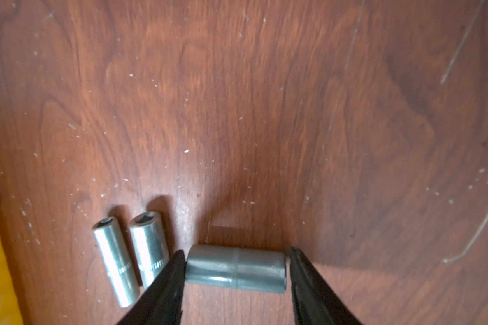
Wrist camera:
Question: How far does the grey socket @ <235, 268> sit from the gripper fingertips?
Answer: 0.3 in

